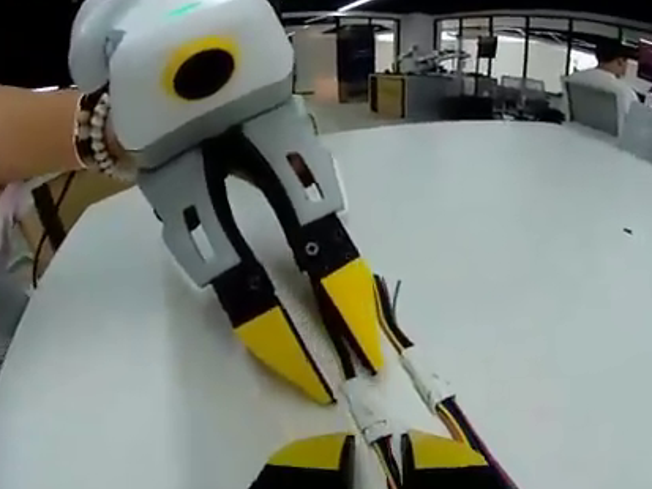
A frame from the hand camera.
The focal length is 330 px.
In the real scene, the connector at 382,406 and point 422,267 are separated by 4.2 inches, point to point.
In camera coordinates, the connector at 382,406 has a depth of 5.1 inches.
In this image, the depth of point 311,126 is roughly 5.8 inches.
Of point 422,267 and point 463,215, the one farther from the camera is point 463,215.
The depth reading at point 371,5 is 199.6 inches.
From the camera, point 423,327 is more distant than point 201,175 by 1.1 inches.
